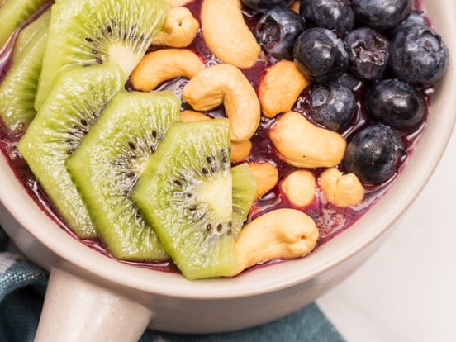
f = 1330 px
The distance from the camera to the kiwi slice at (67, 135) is 33 cm.
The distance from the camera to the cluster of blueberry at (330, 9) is 34 cm.
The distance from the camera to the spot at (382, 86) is 34 cm.
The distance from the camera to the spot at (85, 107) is 33 cm.
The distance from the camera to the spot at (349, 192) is 34 cm.
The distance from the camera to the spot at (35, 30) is 35 cm.
